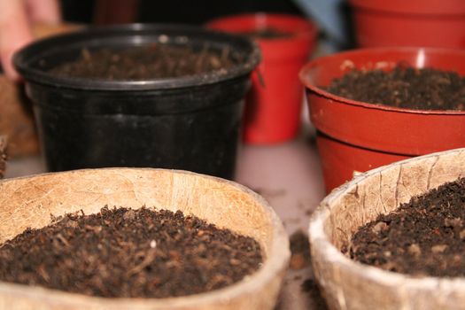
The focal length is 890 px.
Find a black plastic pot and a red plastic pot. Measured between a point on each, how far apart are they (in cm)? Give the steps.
Black plastic pot: at (138, 104), depth ≈ 46.2 cm
Red plastic pot: at (275, 74), depth ≈ 61.9 cm
Gap in the image plane ≈ 8.3 cm
Depth gap = 61.9 - 46.2 = 15.7 cm
Total distance = sqrt(gap in the image plane^2 + depth gap^2) = sqrt(8.3^2 + 15.7^2) = 17.8 cm
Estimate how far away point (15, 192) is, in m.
0.41
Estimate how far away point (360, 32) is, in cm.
60.6
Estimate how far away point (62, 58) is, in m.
0.55
